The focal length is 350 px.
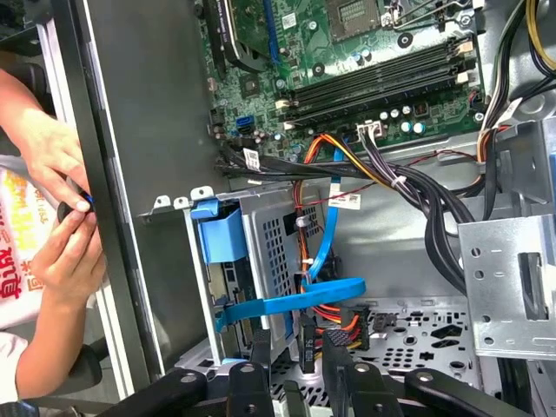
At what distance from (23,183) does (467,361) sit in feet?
2.609

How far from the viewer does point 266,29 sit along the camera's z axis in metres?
0.312

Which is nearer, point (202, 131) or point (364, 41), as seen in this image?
point (364, 41)

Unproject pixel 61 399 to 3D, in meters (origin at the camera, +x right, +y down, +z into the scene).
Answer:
(-0.495, 0.431, 0.785)

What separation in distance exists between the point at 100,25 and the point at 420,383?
0.893 feet

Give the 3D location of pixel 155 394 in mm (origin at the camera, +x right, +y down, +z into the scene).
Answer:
(-34, 52, 97)

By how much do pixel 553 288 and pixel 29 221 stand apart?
0.809 m

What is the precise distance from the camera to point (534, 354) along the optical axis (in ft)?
0.468

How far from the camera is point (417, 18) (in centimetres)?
26.2

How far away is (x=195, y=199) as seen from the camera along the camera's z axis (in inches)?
8.42

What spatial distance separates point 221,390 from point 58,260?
41.6 cm

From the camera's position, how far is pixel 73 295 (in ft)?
1.605

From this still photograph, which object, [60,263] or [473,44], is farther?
[60,263]

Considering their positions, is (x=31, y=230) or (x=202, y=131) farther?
(x=31, y=230)

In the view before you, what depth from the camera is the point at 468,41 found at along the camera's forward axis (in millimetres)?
245

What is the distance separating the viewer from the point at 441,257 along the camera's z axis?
0.190m

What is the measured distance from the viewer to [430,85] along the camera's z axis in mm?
252
